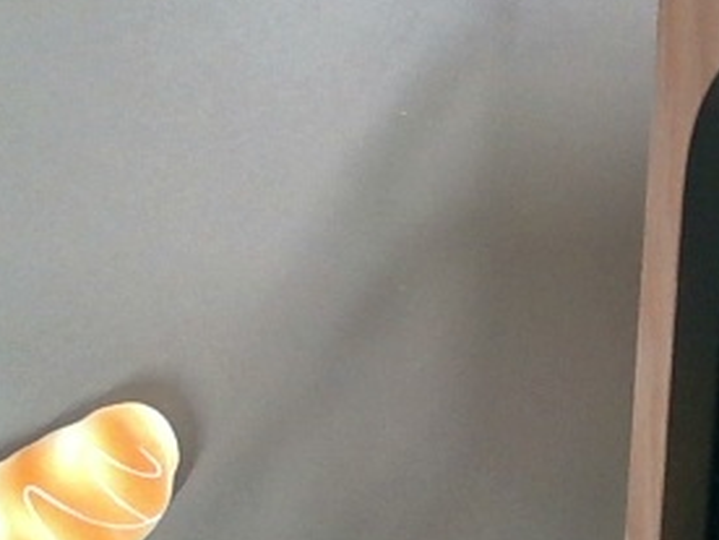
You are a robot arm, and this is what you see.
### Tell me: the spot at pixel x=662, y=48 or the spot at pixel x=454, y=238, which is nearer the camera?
The spot at pixel x=662, y=48 is closest.

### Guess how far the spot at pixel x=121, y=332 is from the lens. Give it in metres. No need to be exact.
Its depth is about 0.36 m.

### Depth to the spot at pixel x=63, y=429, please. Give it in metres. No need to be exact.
That's 0.36 m.

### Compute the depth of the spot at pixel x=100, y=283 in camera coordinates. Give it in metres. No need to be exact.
I'd estimate 0.36 m.

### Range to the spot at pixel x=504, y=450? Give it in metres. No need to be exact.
Close to 0.39 m.

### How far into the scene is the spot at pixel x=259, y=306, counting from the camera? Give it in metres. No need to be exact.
0.37 m or so.

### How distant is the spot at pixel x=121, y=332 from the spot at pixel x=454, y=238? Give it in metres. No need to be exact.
Looks like 0.12 m.

